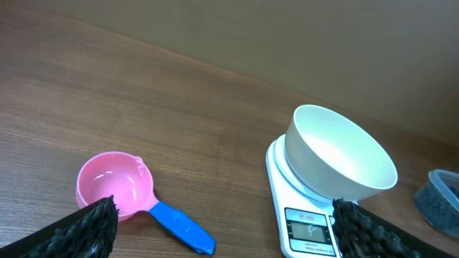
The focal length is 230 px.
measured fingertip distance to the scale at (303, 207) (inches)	10.3
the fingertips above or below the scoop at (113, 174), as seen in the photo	below
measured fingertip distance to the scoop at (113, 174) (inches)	8.5
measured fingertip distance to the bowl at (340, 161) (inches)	14.2
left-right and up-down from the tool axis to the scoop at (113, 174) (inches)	5.2 to the left and 3.6 down
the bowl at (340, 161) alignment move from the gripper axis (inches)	7.5 to the right and 6.0 down
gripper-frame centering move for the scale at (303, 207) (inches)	4.1 to the right and 6.6 down
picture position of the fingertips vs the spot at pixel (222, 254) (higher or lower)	higher
